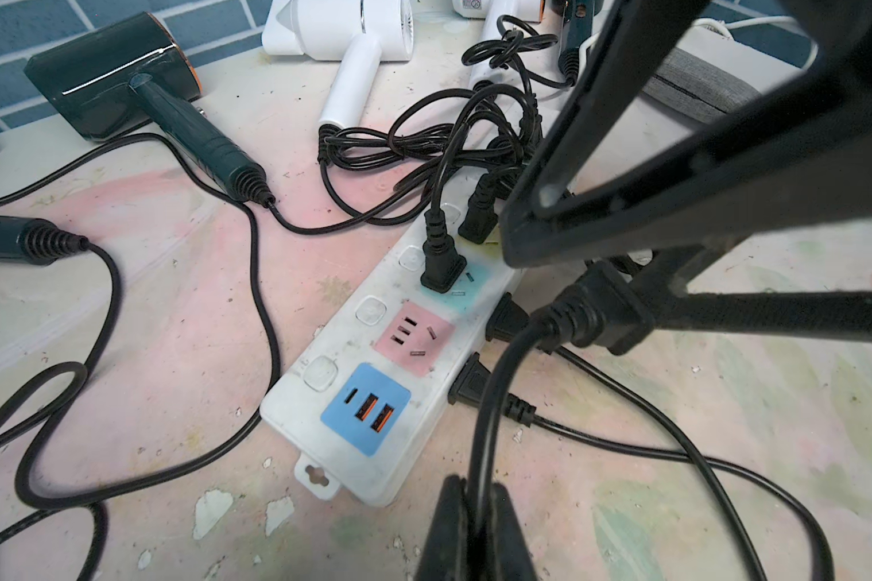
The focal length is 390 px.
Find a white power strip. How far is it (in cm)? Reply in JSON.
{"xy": [356, 402], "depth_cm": 18.9}
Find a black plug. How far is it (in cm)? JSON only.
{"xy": [479, 223], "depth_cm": 23.8}
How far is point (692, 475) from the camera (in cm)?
19.6
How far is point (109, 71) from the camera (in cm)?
33.0
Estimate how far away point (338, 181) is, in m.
0.32
